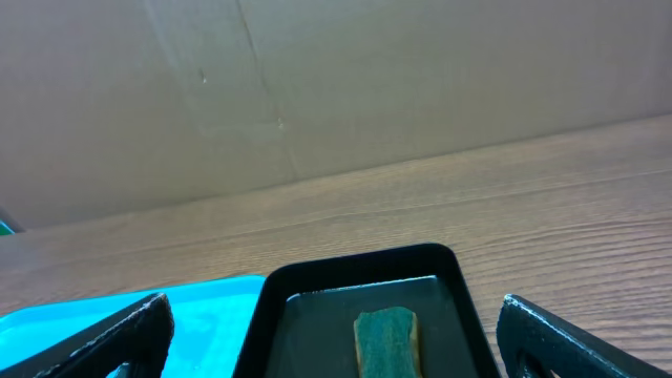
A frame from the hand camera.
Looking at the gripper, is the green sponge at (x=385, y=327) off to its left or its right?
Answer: Right.
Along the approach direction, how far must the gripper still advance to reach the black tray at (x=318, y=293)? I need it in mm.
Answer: 210 mm.
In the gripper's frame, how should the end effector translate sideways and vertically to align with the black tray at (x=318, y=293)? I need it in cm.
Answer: Left: 1.7 cm; down: 18.1 cm.
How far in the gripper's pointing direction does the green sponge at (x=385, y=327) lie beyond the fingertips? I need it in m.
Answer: 0.128 m.
